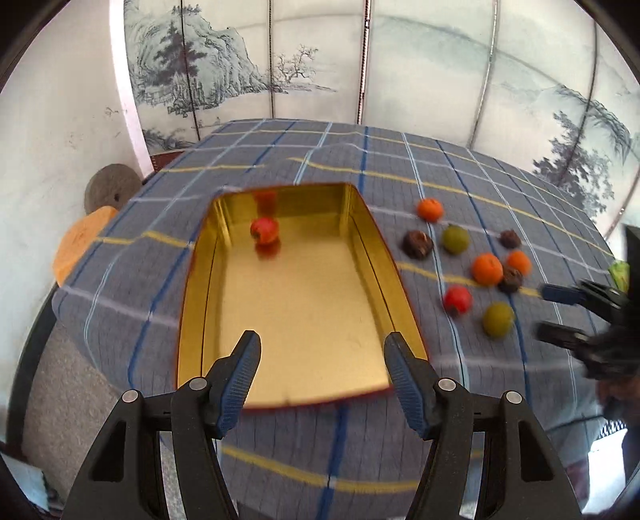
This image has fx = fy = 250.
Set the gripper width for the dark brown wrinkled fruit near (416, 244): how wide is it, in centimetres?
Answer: Around 3.5 centimetres across.
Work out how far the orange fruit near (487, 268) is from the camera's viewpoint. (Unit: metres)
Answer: Maybe 0.233 metres.
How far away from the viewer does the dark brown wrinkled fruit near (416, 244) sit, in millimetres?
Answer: About 263 millimetres.
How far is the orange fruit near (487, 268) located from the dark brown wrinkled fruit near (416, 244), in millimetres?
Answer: Best guess: 90 millimetres.
